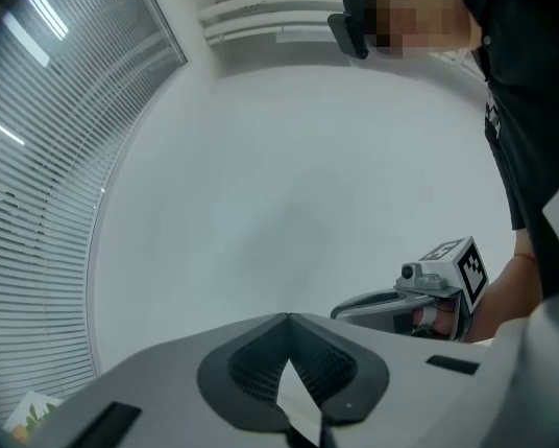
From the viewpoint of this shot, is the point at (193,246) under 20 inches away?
no
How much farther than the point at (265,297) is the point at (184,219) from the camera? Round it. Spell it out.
six inches
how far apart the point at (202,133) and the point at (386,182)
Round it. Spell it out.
thirty-nine inches
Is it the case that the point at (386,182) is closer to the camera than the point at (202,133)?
yes
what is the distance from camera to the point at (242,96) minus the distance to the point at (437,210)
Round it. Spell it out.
fifteen inches
